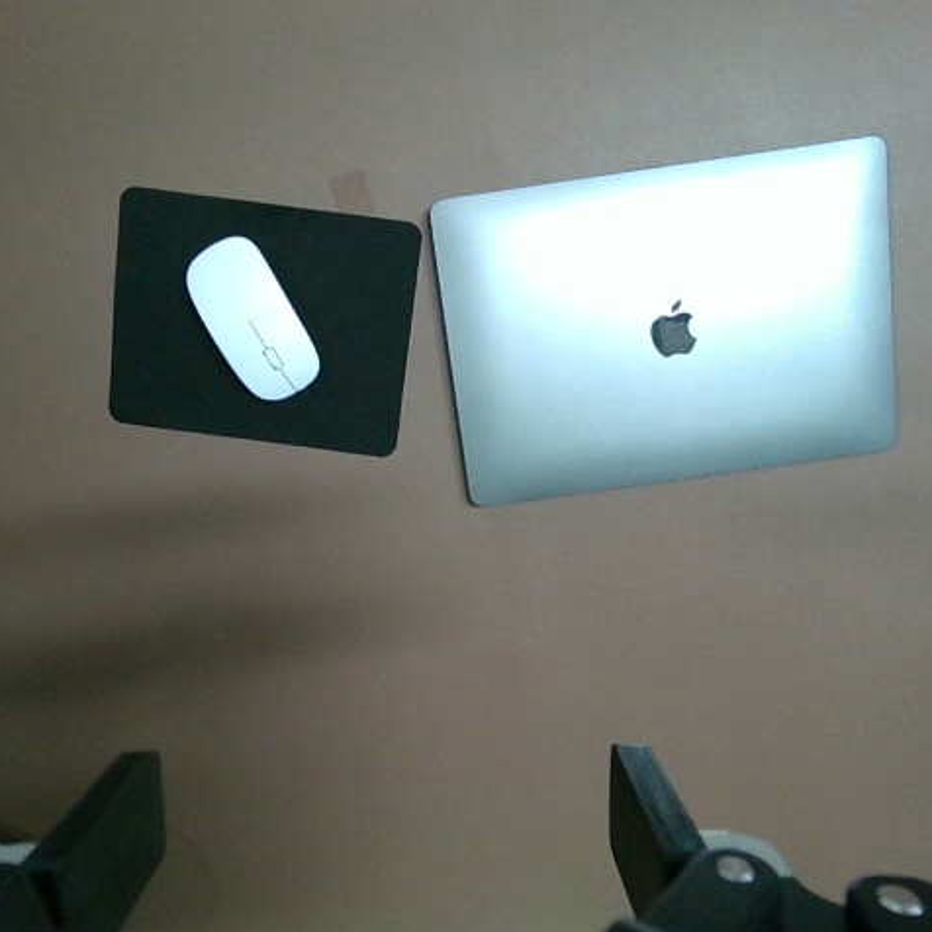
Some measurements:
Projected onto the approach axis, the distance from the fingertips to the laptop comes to 36.6 centimetres.
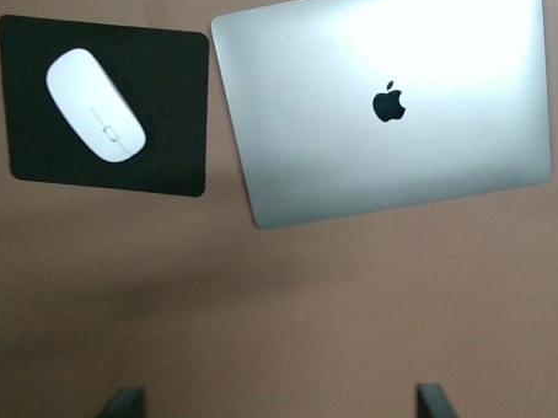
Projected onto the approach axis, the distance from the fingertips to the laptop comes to 30.8 centimetres.
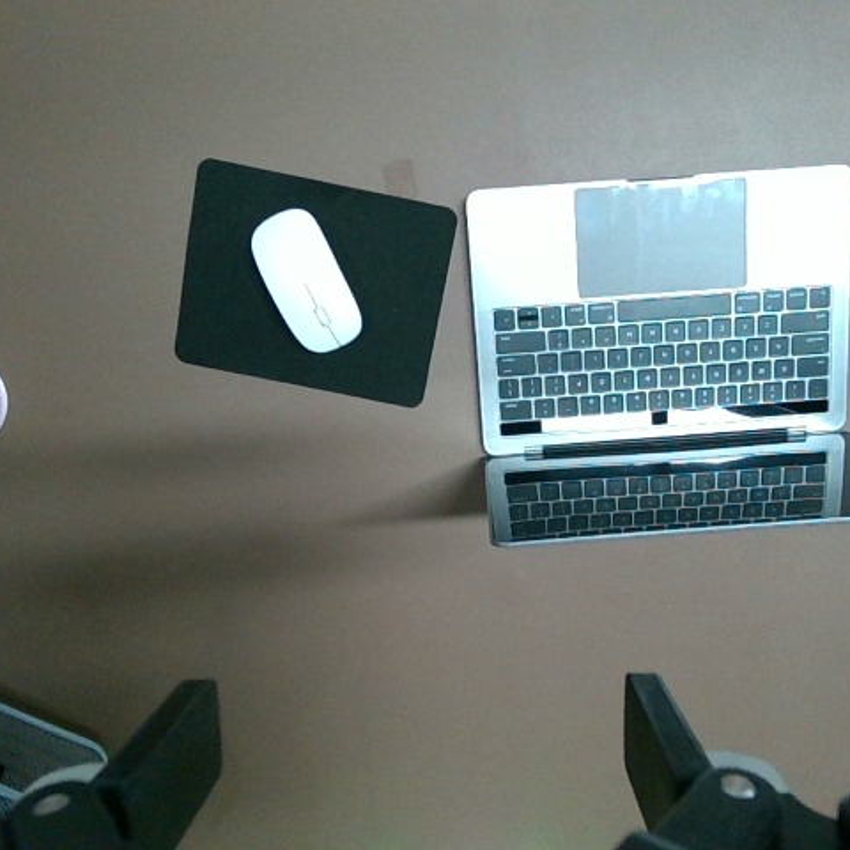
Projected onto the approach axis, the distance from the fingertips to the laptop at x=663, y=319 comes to 39.8 centimetres.
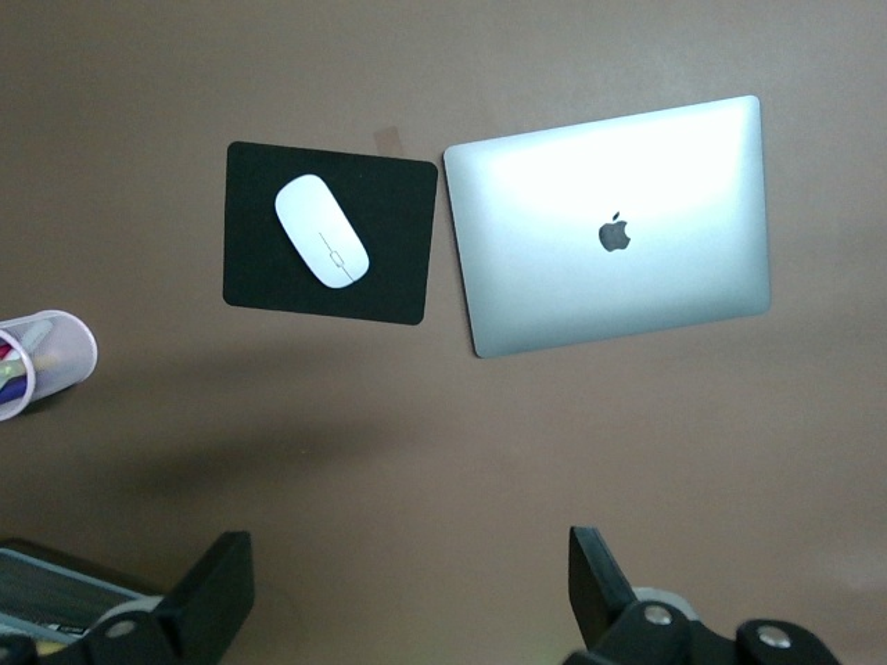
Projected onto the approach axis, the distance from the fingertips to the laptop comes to 37.6 centimetres.
